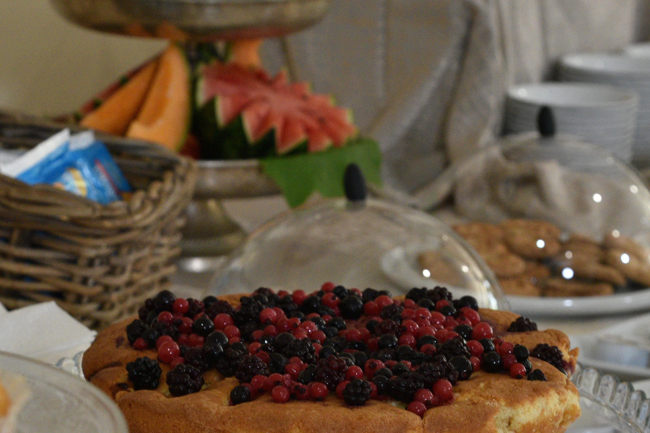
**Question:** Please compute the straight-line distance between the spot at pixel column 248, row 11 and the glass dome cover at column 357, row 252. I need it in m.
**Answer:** around 0.33 meters

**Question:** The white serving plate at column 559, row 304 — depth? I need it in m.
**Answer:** around 1.49 meters

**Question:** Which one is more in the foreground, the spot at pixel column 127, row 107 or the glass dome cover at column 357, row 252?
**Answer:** the glass dome cover at column 357, row 252

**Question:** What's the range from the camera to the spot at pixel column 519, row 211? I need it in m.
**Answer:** around 1.60 meters

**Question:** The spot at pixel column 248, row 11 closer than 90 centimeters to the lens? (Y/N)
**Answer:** N

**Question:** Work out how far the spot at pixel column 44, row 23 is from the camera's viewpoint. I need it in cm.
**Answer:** around 202 centimeters

